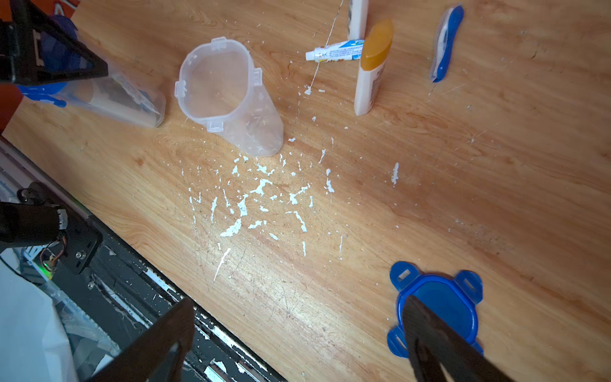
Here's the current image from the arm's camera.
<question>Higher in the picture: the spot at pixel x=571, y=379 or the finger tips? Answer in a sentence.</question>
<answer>In the picture, the finger tips appear higher than the spot at pixel x=571, y=379.</answer>
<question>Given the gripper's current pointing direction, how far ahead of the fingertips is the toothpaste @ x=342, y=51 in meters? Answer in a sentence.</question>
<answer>Looking down the gripper's axis, the fingertips are behind the toothpaste @ x=342, y=51 by 0.303 m.</answer>
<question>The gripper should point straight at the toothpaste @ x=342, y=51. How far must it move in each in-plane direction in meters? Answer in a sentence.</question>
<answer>Getting the TCP in line with the toothpaste @ x=342, y=51 takes 0.061 m right and 0.113 m up.</answer>
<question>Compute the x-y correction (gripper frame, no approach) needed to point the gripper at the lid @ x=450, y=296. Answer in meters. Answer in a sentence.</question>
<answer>To line the gripper up with the lid @ x=450, y=296 in its own frame, it should move 0.178 m right and 0.134 m down.</answer>
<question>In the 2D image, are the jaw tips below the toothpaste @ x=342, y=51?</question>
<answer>Yes.</answer>
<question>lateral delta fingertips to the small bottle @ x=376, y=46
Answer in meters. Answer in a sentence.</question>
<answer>Lining my fingers up with the small bottle @ x=376, y=46 takes a sideways move of 0.070 m right.</answer>
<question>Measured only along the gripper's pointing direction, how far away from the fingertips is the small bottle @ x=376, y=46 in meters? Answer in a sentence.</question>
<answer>Projected onto the approach axis, the distance from the fingertips to the small bottle @ x=376, y=46 comes to 0.169 m.</answer>
